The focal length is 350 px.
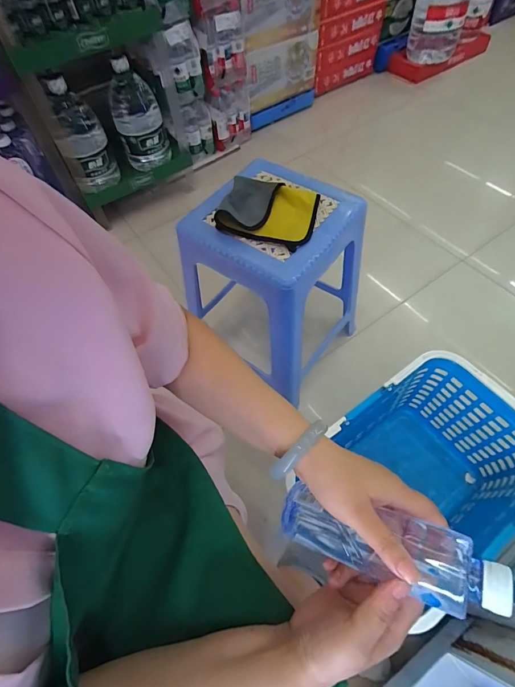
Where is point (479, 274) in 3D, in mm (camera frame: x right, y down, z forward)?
(741, -230, 1175)

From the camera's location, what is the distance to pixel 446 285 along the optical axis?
1.156 meters

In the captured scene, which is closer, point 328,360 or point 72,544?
point 72,544

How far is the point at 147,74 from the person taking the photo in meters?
1.302

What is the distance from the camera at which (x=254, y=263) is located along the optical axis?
23.42 inches

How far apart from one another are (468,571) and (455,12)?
2.403 m

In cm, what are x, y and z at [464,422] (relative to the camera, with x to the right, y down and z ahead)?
(45.2, 17.4, 76.9)

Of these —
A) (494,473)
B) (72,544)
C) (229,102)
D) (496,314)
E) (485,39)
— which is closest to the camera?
(72,544)

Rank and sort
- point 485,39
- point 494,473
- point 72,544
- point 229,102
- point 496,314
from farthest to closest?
point 485,39
point 229,102
point 496,314
point 494,473
point 72,544

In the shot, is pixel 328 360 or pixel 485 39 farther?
pixel 485 39

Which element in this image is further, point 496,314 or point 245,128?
point 245,128

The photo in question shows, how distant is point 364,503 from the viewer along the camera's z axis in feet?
0.885

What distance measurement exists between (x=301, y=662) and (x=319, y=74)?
2.200m

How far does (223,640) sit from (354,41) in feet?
7.604

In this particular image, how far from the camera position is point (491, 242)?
1.220 meters

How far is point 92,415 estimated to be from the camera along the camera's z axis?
204 millimetres

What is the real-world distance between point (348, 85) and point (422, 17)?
417mm

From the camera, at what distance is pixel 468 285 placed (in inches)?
45.57

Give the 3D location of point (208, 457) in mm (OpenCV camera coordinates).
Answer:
(-67, 154, 464)

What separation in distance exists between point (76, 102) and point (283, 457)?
4.455 feet

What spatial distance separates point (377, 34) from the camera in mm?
1790

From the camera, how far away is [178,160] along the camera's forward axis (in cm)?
134.1

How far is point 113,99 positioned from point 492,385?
4.666 ft
